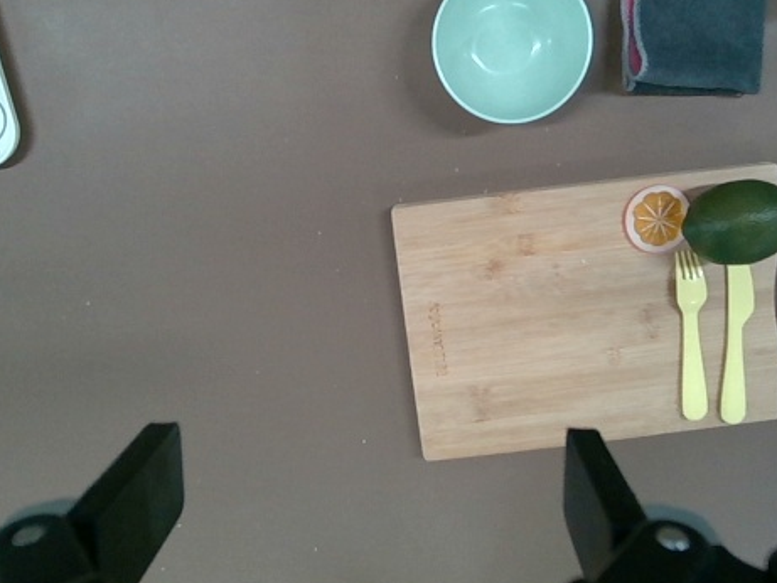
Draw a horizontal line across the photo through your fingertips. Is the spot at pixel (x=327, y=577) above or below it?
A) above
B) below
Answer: B
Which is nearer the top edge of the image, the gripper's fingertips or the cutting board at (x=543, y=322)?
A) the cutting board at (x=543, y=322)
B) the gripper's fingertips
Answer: A
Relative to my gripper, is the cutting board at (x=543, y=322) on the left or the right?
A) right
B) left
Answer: A
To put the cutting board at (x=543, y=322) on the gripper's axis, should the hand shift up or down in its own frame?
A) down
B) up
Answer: A
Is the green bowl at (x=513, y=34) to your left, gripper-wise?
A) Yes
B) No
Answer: B
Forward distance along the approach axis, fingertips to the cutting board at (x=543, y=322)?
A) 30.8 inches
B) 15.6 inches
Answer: B
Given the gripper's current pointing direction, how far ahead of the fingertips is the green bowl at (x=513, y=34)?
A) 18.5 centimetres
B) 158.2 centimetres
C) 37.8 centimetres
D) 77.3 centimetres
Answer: C
